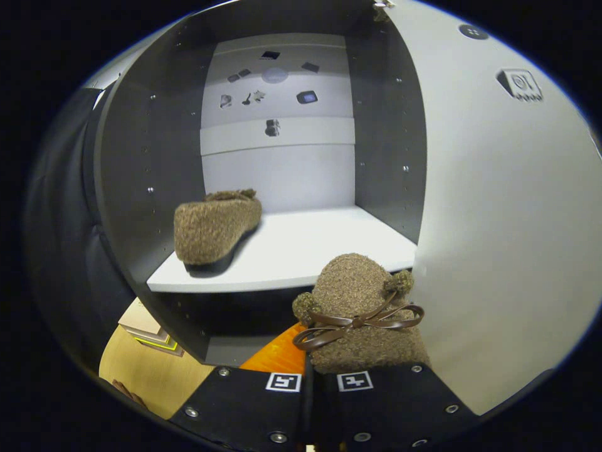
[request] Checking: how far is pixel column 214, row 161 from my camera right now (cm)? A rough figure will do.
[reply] About 40 centimeters.
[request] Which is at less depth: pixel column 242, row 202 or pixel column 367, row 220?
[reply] Going with pixel column 242, row 202.
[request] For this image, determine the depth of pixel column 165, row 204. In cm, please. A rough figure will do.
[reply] Approximately 26 centimeters.
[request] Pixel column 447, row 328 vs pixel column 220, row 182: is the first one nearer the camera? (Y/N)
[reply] Y.
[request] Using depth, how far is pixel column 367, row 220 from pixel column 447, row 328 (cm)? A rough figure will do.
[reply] Best guess: 26 centimeters.
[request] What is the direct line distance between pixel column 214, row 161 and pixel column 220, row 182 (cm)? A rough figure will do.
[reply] Best guess: 6 centimeters.
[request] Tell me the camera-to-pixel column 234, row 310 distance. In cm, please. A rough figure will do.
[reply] It's 36 centimeters away.
